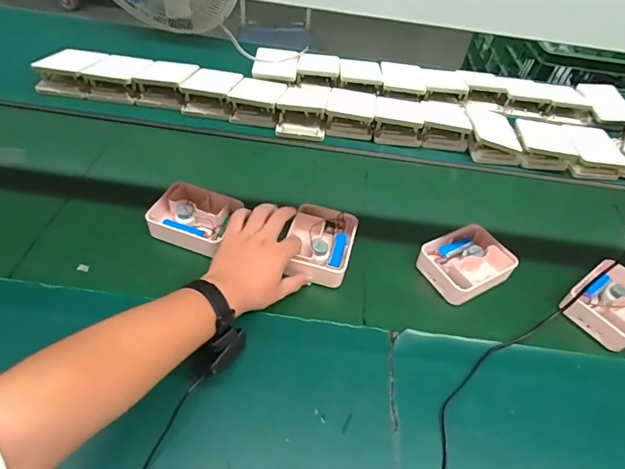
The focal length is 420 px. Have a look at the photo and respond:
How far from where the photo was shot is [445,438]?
1.585 ft

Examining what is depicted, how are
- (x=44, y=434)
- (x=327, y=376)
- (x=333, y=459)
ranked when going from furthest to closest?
(x=327, y=376) → (x=333, y=459) → (x=44, y=434)

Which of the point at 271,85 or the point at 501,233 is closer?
the point at 501,233

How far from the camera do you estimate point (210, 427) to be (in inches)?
18.43

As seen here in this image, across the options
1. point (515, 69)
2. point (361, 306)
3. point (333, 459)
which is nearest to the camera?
point (333, 459)

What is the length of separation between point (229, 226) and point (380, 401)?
299 mm

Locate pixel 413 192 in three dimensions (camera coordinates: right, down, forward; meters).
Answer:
(0.199, -0.082, 0.820)

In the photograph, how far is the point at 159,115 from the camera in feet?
2.883

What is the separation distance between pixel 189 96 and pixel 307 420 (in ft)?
2.242

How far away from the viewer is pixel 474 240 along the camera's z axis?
67.8 cm

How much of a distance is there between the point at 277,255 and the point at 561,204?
548 millimetres

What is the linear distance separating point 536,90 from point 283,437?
0.995 m

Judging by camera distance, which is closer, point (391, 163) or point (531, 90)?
point (391, 163)

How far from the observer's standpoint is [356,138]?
87.3cm

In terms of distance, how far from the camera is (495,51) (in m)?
1.496

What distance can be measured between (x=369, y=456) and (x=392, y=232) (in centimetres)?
34.5

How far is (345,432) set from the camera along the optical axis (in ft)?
1.578

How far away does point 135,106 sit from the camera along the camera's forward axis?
2.872 ft

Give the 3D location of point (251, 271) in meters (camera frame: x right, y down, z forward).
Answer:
(-0.076, 0.046, 0.516)

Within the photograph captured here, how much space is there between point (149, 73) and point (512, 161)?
807mm

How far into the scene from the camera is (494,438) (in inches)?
19.48

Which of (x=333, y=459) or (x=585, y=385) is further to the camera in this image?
(x=585, y=385)

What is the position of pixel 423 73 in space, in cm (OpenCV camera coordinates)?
(27.7, -40.2, 103.8)
